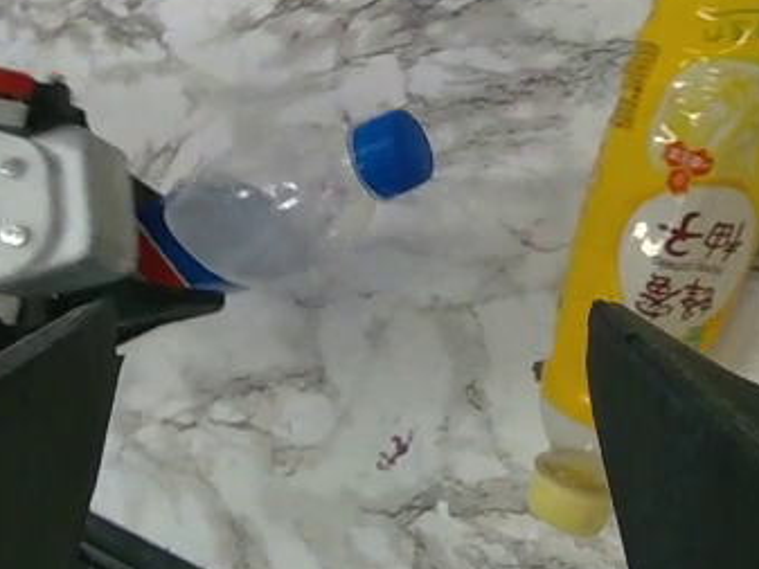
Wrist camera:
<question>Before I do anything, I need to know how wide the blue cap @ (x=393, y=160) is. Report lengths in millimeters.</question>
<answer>I'd say 28 millimeters.</answer>
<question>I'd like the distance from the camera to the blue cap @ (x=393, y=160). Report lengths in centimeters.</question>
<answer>The blue cap @ (x=393, y=160) sits about 30.9 centimeters away.</answer>
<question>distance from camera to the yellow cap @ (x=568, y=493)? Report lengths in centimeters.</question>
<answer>Looks like 30.9 centimeters.</answer>
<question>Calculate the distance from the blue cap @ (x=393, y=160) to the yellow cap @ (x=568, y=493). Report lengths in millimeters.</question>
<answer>I'd say 132 millimeters.</answer>
